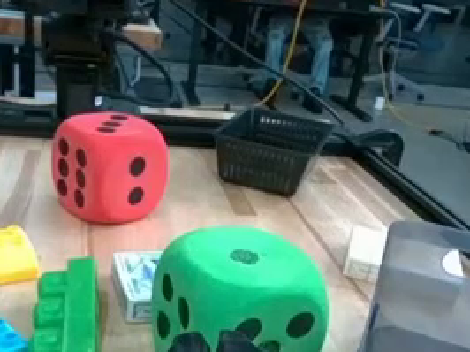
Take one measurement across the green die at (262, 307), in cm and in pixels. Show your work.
Physical span ≈ 10.1 cm
Edge pixels: (153, 321), (326, 300)
Apparent span = √((326 - 153)² + (321 - 300)²) = 174 px
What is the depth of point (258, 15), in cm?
375.6
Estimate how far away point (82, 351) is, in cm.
31.3
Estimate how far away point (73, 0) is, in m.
0.493
